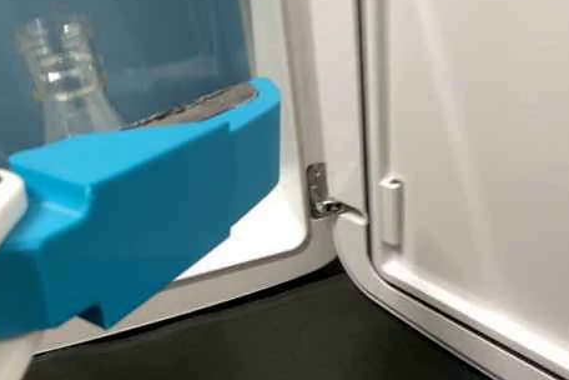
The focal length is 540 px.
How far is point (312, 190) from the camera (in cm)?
29.4
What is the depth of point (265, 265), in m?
0.311
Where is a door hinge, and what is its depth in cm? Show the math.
Pixel: (325, 205)
Edges: (316, 162), (329, 216)
Apparent size = √((329 - 316)² + (216 - 162)²) = 56 px
Physical size ≈ 2.9 cm
Depth = focal length · physical size / apparent size = 540 · 2.9 / 56 = 28.0 cm
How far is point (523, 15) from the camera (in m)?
0.176
